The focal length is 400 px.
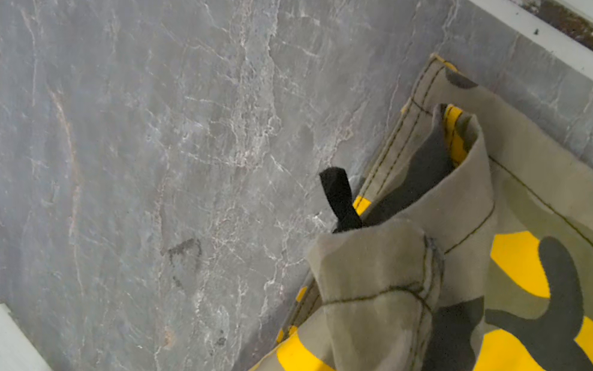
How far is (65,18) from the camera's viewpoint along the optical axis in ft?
1.256

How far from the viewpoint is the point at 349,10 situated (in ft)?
0.699

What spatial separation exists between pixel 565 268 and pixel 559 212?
0.92 inches

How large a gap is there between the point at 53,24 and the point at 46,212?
168mm

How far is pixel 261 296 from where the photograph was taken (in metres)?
0.278

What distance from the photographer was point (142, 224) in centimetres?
35.6

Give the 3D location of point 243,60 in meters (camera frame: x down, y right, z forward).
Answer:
(-0.068, -0.028, 0.264)

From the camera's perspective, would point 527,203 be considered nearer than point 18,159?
Yes

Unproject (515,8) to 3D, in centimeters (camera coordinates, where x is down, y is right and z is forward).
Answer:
(-7.5, 10.0, 17.7)

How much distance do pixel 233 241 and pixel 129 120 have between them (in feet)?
0.418

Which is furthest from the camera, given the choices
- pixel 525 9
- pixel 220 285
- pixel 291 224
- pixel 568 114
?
pixel 220 285

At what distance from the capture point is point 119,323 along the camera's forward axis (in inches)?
15.82

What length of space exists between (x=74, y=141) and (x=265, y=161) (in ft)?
0.720

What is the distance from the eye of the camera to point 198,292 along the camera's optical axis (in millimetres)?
321

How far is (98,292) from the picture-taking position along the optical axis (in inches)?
16.40

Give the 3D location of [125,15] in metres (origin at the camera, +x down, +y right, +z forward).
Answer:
(-0.109, -0.115, 0.333)

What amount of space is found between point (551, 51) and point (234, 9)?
0.181 meters

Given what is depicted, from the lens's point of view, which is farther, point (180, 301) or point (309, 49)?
point (180, 301)

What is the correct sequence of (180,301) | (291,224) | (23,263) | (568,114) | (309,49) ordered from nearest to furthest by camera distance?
(568,114) < (309,49) < (291,224) < (180,301) < (23,263)

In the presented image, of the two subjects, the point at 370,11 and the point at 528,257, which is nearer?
the point at 528,257

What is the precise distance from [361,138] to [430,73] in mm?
47

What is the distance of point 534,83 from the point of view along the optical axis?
0.159m

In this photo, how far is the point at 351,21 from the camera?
0.213 metres
